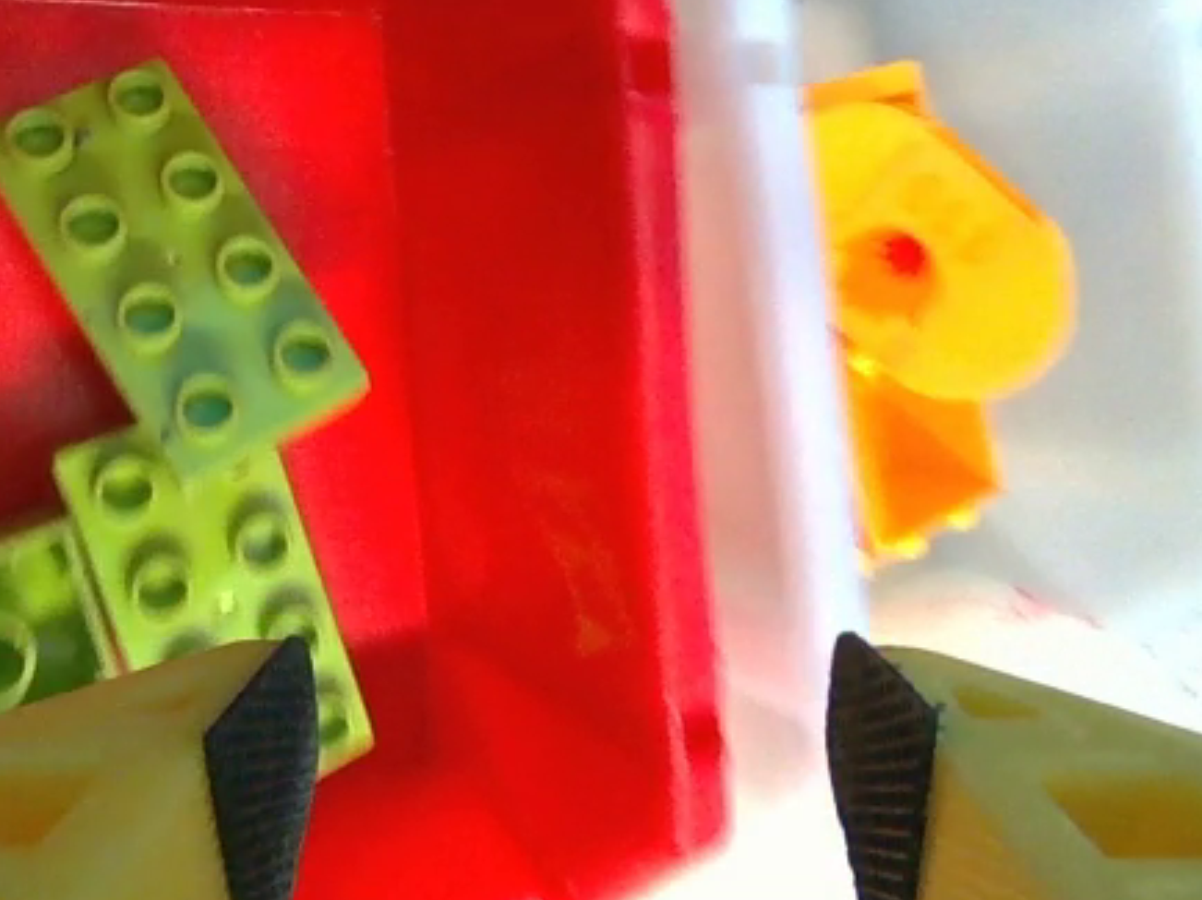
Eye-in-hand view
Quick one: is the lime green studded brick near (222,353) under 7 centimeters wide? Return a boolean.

true

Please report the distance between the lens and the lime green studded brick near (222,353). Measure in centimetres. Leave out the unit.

15.8

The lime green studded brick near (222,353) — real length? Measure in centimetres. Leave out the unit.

6.1

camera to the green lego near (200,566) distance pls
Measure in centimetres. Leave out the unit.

16.4

